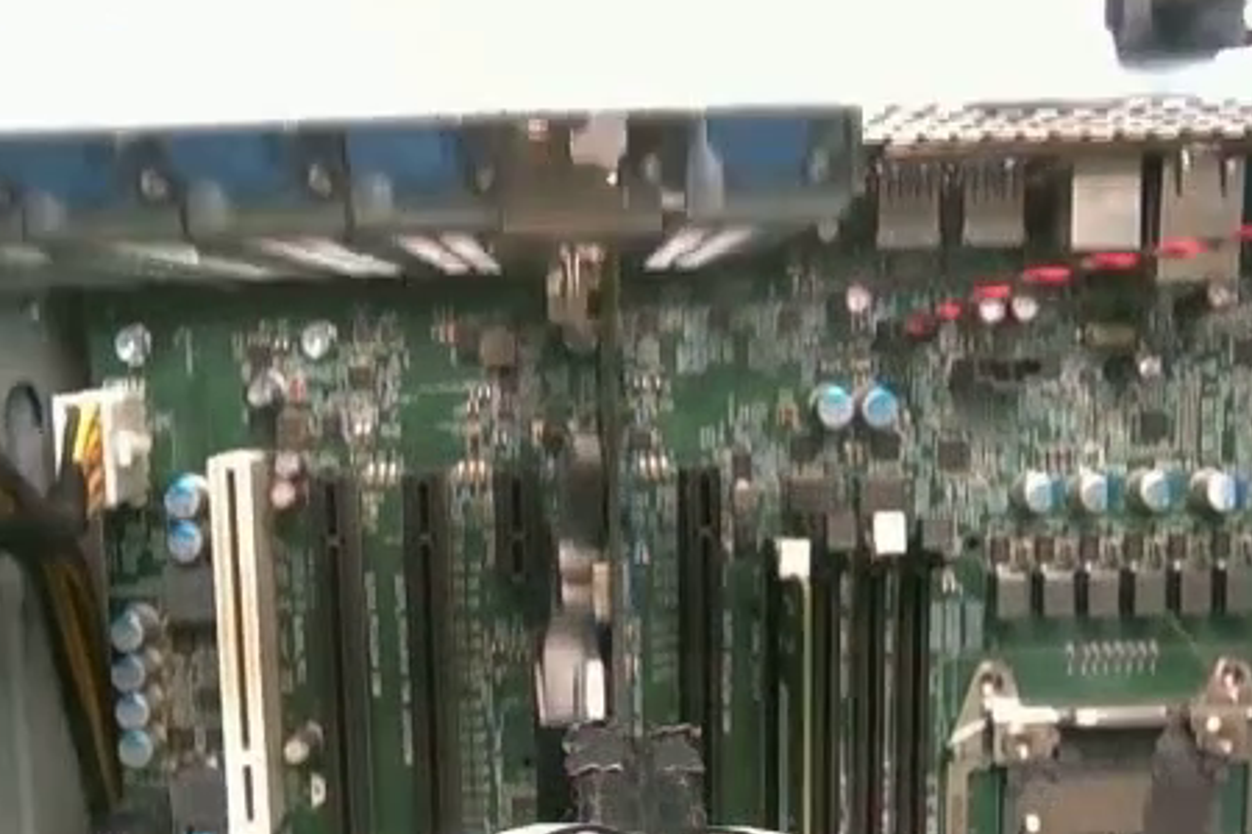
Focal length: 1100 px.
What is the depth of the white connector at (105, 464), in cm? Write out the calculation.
Actual span ≈ 2.4 cm
Endpoints: (98, 390), (109, 506)
Span in pixels = √((109 − 98)² + (506 − 390)²) = 117 px
Depth = focal length × actual span / span in pixels = 1100 × 2.4 / 117 = 22.6 cm
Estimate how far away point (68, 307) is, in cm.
24.3
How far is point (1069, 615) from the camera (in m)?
0.25
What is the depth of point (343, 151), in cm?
13.2
